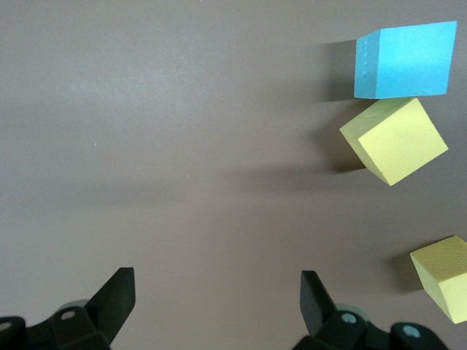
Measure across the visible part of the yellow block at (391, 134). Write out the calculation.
Actual span: about 8.1 cm
Edges: (372, 105), (414, 170)
Apparent span = sqrt((414 - 372)^2 + (170 - 105)^2) = 77 px
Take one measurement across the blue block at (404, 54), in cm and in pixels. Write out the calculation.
Actual span: about 5.7 cm
Edges: (403, 27), (407, 96)
Apparent span = sqrt((407 - 403)^2 + (96 - 27)^2) = 69 px
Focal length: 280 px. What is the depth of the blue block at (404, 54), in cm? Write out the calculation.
Depth = focal length * actual span / apparent span = 280 * 5.7 / 69 = 23.1 cm
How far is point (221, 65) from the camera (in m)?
0.31
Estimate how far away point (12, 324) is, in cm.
9.8
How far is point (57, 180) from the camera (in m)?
0.36
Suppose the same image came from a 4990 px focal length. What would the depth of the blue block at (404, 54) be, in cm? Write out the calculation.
Depth = focal length * actual span / apparent span = 4990 * 5.7 / 69 = 412.2 cm
